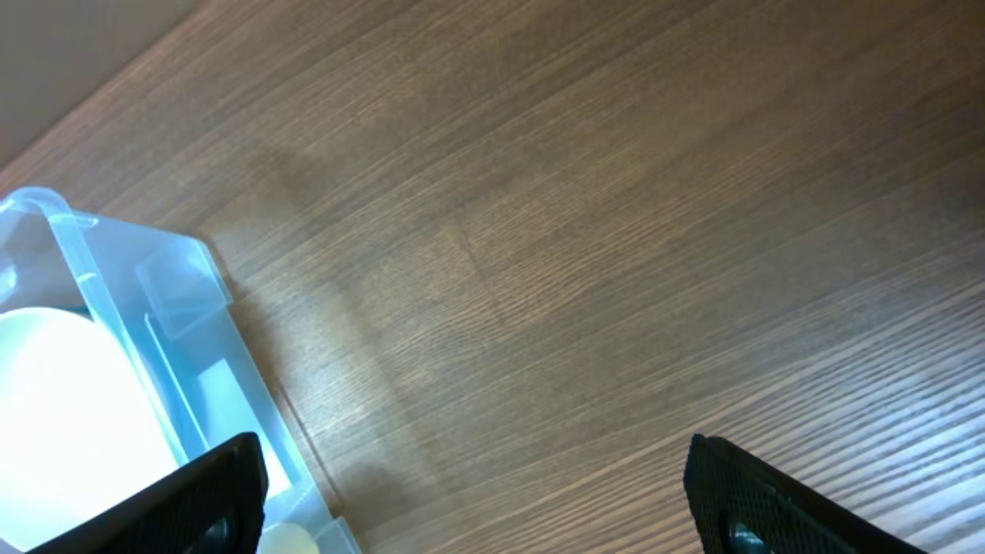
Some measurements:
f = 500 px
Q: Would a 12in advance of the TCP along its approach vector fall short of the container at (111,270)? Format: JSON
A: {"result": false}
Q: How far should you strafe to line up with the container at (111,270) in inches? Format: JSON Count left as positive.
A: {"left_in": 9.6}
